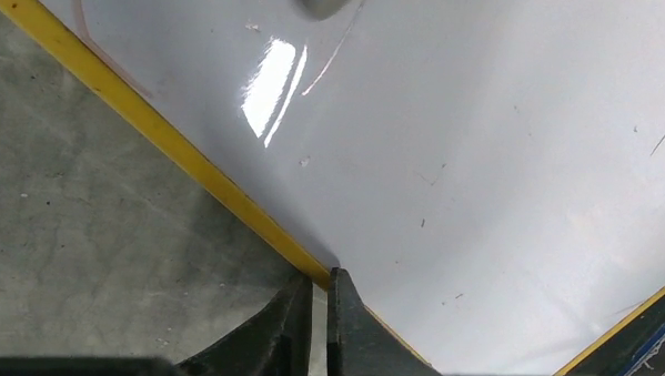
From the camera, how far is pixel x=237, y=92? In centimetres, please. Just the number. 11.1
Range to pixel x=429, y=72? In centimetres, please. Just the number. 12.7
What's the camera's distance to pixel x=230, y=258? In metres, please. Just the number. 0.134
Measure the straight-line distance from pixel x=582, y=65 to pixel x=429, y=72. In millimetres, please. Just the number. 56
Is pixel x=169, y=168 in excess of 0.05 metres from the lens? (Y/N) Y
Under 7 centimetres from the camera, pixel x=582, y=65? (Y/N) N
